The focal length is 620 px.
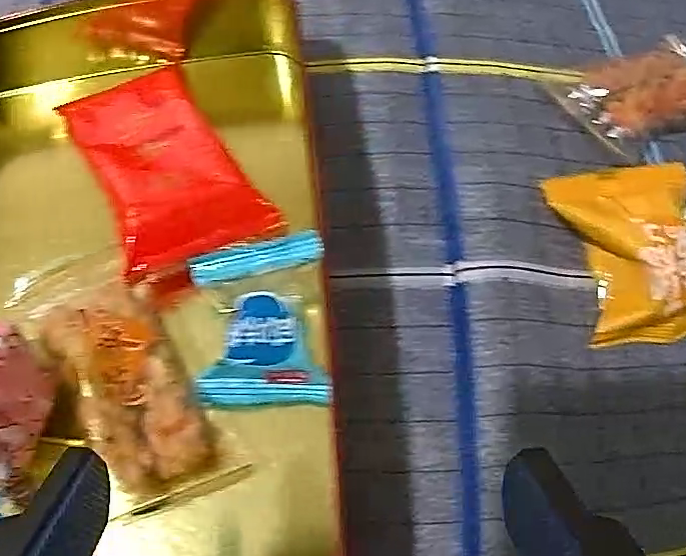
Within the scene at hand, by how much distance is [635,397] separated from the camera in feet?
0.671

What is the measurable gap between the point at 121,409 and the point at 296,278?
0.070 metres

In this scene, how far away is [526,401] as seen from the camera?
0.203 metres

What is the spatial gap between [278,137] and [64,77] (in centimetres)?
11.4

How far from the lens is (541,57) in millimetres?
281

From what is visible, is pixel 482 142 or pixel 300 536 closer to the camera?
pixel 300 536

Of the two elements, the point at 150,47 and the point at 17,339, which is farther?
the point at 150,47

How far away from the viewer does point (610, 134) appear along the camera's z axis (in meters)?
0.243

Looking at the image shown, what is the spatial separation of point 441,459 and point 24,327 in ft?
0.488

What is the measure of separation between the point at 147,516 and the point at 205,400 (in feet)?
0.144

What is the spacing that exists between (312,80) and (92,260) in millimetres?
126

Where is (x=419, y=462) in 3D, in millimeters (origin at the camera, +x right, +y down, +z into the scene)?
(25, 60, 194)

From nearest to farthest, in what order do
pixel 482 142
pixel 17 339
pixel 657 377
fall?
pixel 17 339 → pixel 657 377 → pixel 482 142

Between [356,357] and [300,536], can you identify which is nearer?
[300,536]

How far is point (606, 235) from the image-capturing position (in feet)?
0.691

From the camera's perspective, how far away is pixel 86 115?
0.789 ft

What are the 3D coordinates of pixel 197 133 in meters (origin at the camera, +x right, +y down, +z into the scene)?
(-0.057, -0.057, 0.234)

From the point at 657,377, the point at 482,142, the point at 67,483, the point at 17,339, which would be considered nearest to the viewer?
the point at 67,483

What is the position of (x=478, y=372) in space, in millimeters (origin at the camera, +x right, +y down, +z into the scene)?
(47, 32, 208)

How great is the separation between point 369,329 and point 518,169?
0.095 m

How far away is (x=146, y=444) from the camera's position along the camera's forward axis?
0.177 m

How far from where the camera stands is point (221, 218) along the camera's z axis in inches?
8.59

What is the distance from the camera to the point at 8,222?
0.235 m
